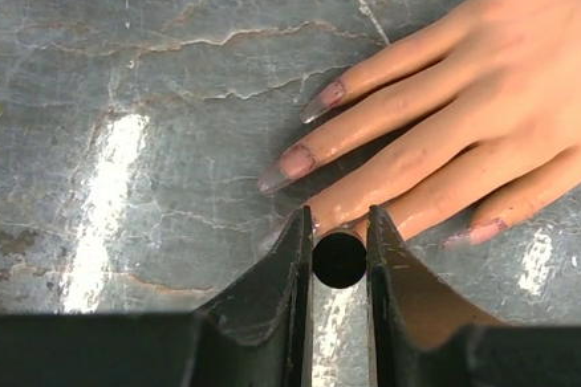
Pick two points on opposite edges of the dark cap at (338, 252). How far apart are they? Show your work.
Real span ≈ 1.6 cm
Opposite edges: (338, 232), (338, 288)
Apparent span = 288 - 232 = 56 px
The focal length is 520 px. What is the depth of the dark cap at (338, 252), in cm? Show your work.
Depth = focal length · real span / apparent span = 520 · 1.6 / 56 = 14.9 cm
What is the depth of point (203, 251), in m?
0.197
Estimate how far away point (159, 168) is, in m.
0.192
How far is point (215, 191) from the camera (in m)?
0.197
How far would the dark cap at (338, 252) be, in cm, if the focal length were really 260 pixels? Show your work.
Depth = focal length · real span / apparent span = 260 · 1.6 / 56 = 7.4 cm
